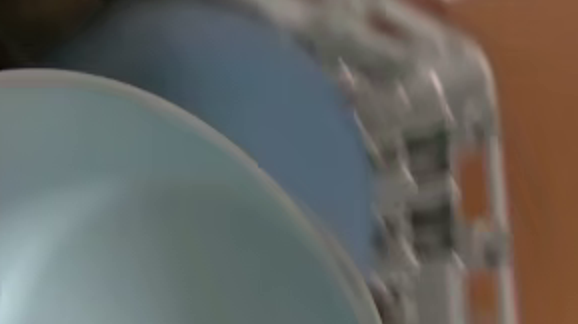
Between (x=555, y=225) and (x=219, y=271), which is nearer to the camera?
(x=219, y=271)

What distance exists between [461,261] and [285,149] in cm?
22.7

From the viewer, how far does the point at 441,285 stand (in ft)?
1.570

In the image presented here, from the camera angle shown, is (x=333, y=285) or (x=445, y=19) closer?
(x=333, y=285)

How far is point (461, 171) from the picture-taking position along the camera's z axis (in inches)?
19.36

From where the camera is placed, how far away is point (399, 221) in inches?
20.02

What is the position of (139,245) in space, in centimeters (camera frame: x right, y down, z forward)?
(-3.1, 1.8, 14.0)

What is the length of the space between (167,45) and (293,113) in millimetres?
66

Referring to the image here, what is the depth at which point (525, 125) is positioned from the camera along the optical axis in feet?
1.832

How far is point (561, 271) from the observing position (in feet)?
1.711

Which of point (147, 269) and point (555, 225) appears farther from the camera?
point (555, 225)

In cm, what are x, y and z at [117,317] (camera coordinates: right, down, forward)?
(-3.6, 3.3, 14.3)

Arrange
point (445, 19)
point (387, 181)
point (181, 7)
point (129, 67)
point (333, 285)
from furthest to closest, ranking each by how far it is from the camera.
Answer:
point (445, 19) > point (387, 181) > point (181, 7) > point (129, 67) > point (333, 285)

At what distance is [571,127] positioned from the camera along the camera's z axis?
0.528 metres

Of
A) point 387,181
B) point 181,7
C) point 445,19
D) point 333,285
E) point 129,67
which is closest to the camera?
point 333,285

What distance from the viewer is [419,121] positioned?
52.3cm

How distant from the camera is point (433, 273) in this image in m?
0.486

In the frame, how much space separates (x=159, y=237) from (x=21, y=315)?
0.036 metres

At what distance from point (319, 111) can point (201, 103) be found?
0.229 feet

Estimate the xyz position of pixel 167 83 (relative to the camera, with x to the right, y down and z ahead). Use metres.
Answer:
(-0.048, -0.032, 0.278)

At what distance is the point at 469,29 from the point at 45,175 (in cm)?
53.9

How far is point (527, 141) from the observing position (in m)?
0.555
